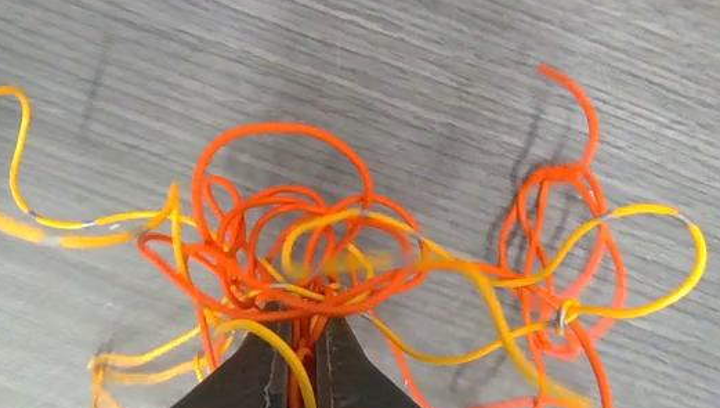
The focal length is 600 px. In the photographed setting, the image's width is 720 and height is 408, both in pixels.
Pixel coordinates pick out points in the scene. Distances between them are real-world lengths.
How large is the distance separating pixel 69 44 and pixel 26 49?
13mm

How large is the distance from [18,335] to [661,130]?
0.673 ft

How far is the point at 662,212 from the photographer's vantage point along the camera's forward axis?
0.177 meters

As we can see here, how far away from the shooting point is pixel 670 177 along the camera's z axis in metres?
0.176

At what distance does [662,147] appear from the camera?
174 millimetres

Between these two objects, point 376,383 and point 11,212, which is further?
point 11,212

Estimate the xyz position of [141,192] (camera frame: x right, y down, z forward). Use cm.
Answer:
(-6.6, -0.3, 17.7)

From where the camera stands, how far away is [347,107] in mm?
173

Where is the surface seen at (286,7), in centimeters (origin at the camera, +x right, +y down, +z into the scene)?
(-2.1, -5.4, 16.9)

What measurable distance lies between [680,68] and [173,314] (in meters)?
0.162

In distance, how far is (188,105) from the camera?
0.173 m

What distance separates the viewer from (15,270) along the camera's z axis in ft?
0.594

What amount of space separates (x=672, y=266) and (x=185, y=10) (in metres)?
0.158

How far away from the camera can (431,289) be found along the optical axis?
0.181 metres

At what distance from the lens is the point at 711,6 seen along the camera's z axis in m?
0.169

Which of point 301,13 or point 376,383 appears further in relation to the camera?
point 301,13

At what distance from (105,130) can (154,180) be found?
0.066ft

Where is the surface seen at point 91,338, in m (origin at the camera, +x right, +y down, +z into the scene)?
(-0.087, 0.043, 0.184)

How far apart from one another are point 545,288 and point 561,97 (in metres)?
0.055

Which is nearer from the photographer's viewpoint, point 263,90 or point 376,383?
point 376,383

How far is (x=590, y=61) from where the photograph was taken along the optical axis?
0.560 ft
